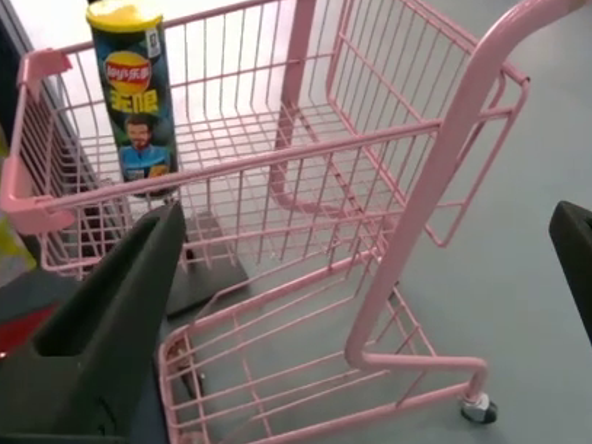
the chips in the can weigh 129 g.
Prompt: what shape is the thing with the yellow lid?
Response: a tall cylinder

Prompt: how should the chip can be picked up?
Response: grip it gently around the middle so it doesn't get dented and the chips inside don't break.

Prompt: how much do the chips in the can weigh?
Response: they weigh 129 g.

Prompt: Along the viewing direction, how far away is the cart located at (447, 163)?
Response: About 42.2 cm.

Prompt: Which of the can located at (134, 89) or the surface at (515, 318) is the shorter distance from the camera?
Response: The can located at (134, 89).

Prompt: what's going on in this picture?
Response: a pink wire shopping cart stands on a grayish floor with a chip can in its upper basket, and dark gripper fingers reach in from the sides.

